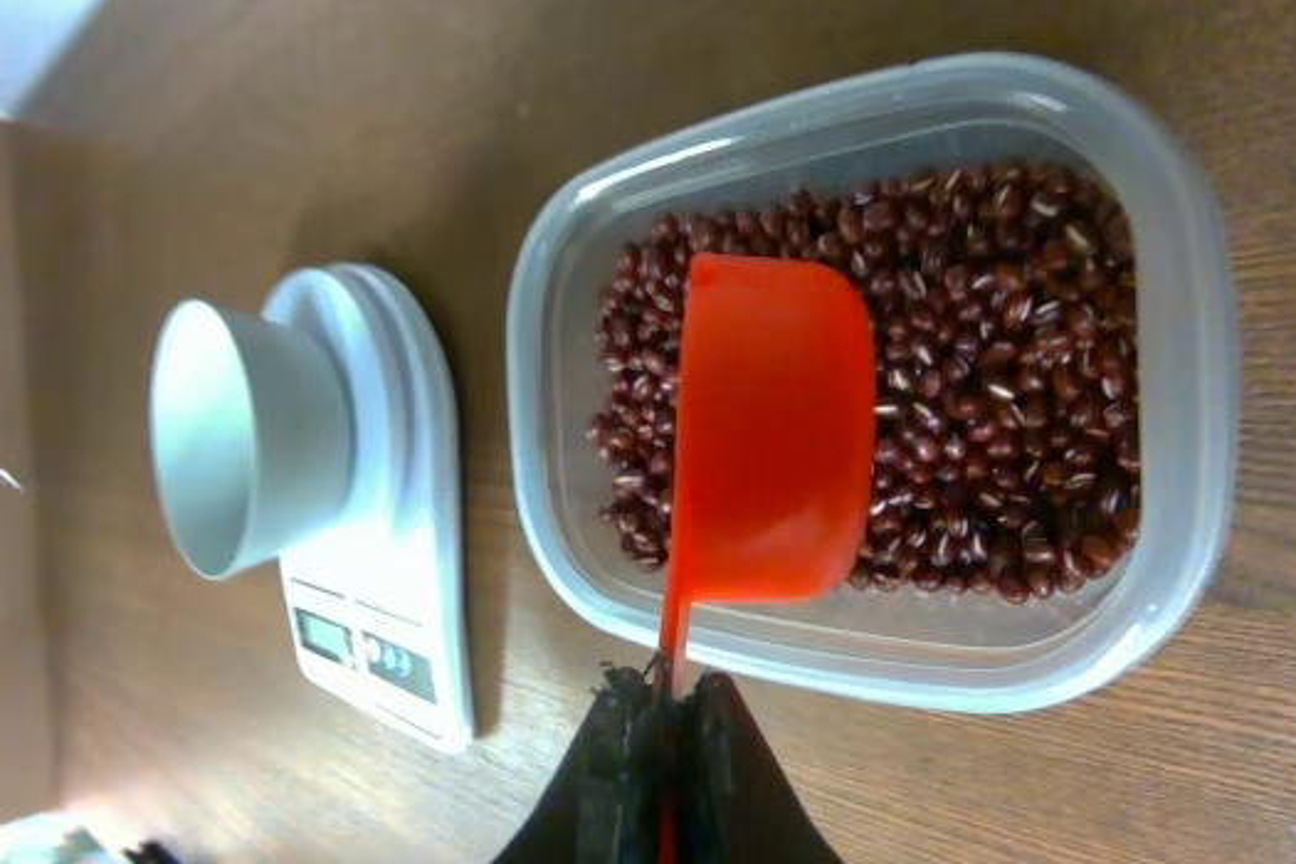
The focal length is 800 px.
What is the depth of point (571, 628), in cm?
32.1
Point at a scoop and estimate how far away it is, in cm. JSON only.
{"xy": [776, 418], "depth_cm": 10.2}
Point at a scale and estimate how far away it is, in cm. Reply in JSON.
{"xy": [371, 576], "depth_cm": 37.6}
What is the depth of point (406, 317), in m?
0.351
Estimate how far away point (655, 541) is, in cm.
21.3
